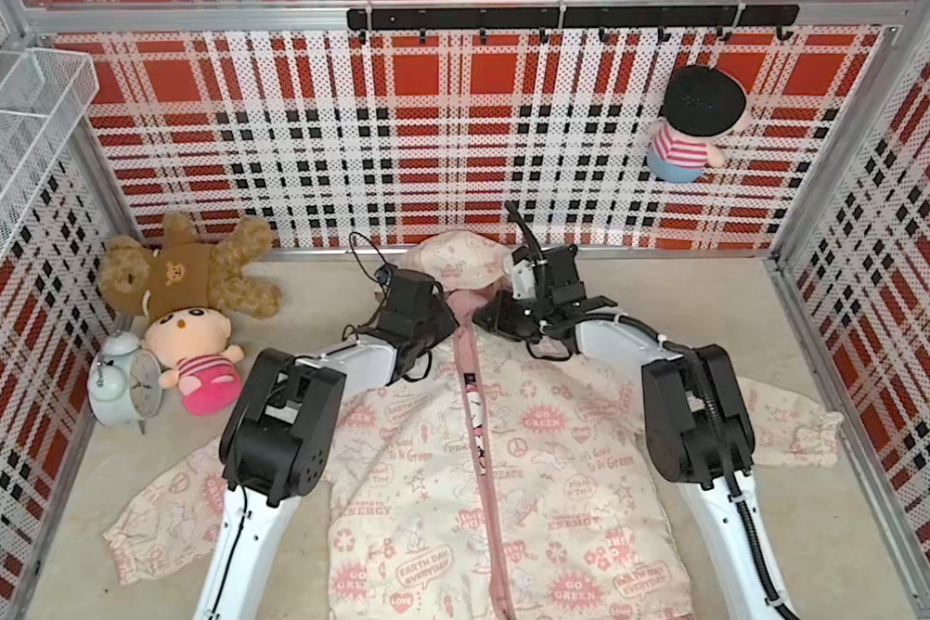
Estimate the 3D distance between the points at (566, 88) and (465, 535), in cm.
67.0
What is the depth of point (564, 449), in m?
0.975
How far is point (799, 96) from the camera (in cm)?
104.6
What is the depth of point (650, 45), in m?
0.979
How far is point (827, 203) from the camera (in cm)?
114.2
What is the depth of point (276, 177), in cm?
116.4
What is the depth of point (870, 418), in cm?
104.8
